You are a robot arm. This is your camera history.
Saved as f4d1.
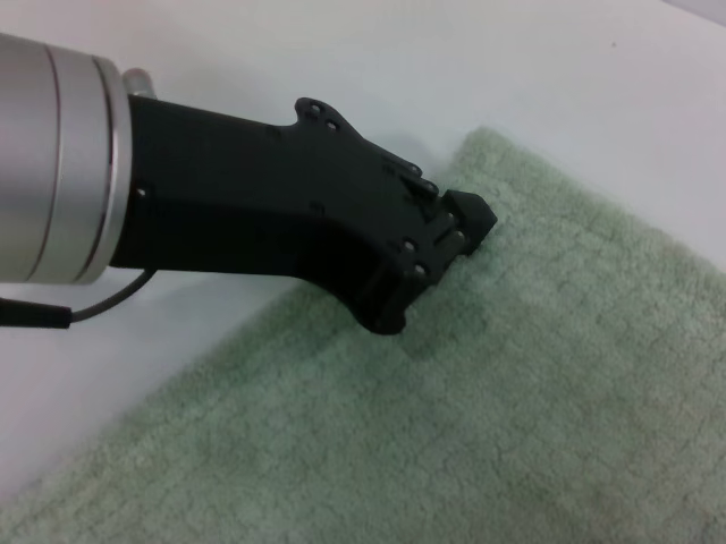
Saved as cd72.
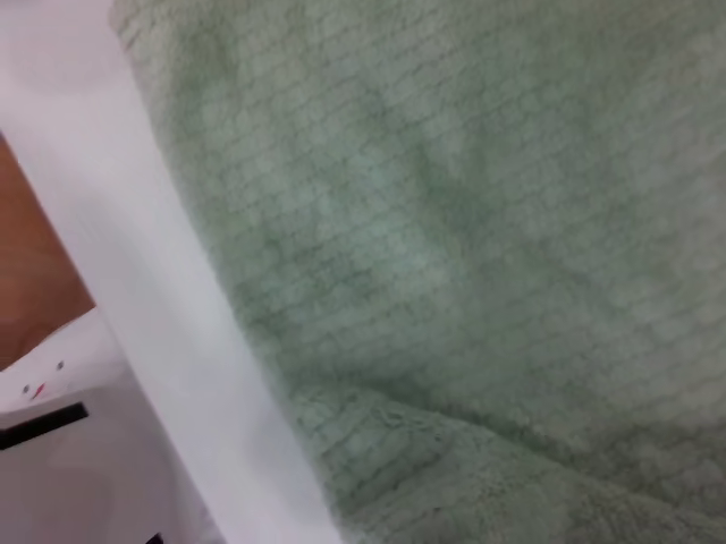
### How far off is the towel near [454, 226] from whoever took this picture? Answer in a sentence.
From where the picture was taken, the towel near [454, 226] is about 26.3 cm away.

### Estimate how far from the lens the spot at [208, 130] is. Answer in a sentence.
From the look of it, the spot at [208, 130] is 27.6 cm from the camera.

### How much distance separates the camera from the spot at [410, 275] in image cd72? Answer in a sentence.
The range from the camera to the spot at [410, 275] in image cd72 is 26.5 cm.

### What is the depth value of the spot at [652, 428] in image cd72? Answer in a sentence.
The depth of the spot at [652, 428] in image cd72 is 25.2 cm.

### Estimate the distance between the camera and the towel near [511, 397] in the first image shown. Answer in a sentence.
The camera sees the towel near [511, 397] in the first image shown at a depth of 22.5 cm.

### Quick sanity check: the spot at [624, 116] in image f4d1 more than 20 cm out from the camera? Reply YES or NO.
YES

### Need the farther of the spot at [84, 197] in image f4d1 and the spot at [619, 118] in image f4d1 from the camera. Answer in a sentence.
Between the spot at [84, 197] in image f4d1 and the spot at [619, 118] in image f4d1, the one lying at greater depth is the spot at [619, 118] in image f4d1.

